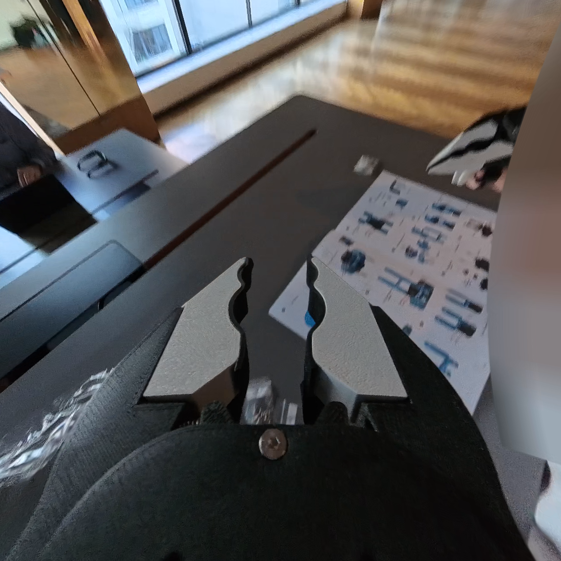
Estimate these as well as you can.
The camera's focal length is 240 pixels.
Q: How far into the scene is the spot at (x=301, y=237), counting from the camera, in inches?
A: about 17.2 in
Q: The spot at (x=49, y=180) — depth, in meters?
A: about 1.075 m
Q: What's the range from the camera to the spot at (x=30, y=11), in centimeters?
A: about 161.8 cm
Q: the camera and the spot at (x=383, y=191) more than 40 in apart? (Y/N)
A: N
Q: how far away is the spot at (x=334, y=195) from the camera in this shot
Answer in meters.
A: about 0.490 m
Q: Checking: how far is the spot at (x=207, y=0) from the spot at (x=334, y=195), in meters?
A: about 4.319 m
